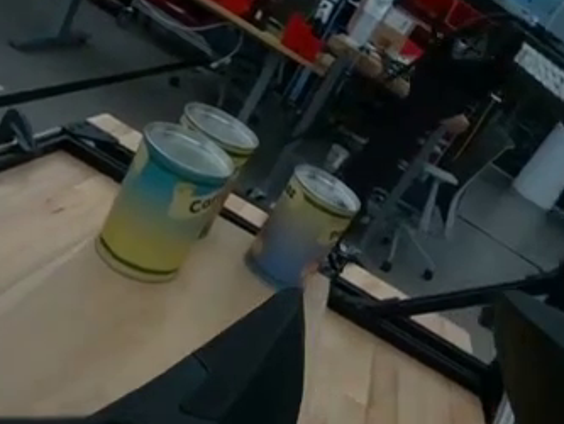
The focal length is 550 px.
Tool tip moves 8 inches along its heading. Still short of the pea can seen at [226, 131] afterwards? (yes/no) yes
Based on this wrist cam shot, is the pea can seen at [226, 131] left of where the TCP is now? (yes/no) yes
